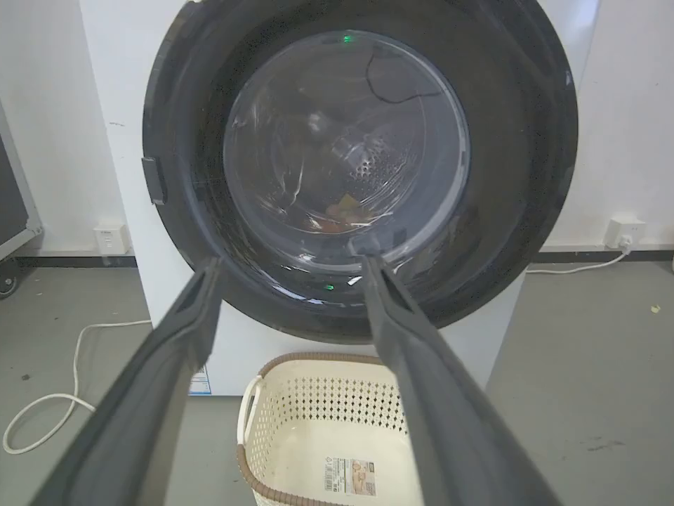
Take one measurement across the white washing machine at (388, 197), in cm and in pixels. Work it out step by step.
Physical size: about 56.3 cm
Edges: (122, 197), (564, 197)
Apparent size = 564 - 122 = 442 px
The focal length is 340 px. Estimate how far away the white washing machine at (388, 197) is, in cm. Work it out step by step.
Depth = focal length * physical size / apparent size = 340 * 56.3 / 442 = 43.3 cm
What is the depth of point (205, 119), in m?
0.434
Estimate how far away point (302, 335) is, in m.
0.546
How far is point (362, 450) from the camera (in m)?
0.601
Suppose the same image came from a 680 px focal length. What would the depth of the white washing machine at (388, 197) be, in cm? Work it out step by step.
Depth = focal length * physical size / apparent size = 680 * 56.3 / 442 = 86.6 cm
